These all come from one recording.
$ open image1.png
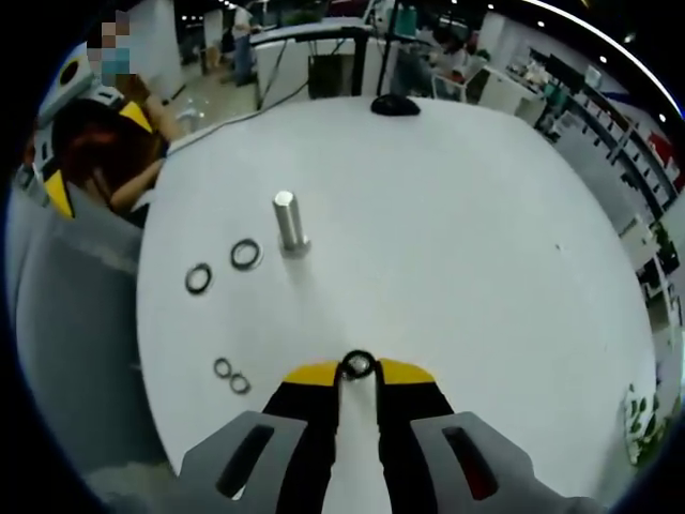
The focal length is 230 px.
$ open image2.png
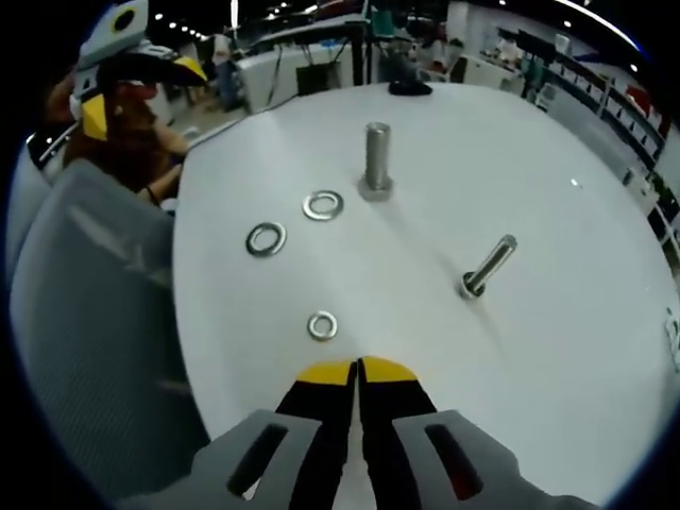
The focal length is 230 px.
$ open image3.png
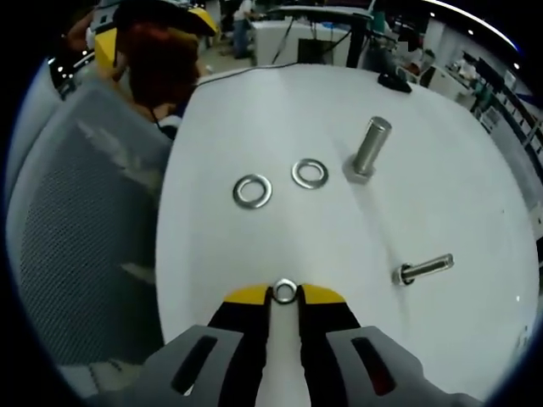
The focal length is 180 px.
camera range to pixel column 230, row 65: 237 cm
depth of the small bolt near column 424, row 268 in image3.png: 9 cm
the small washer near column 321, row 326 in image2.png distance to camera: 14 cm
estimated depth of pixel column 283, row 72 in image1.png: 139 cm
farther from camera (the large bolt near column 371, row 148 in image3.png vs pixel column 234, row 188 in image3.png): pixel column 234, row 188 in image3.png
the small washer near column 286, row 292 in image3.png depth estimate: 12 cm
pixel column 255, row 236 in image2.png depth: 18 cm
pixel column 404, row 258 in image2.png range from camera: 16 cm
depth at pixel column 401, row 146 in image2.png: 25 cm
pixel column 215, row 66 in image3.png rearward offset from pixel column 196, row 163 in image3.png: 223 cm
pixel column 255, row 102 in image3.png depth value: 24 cm
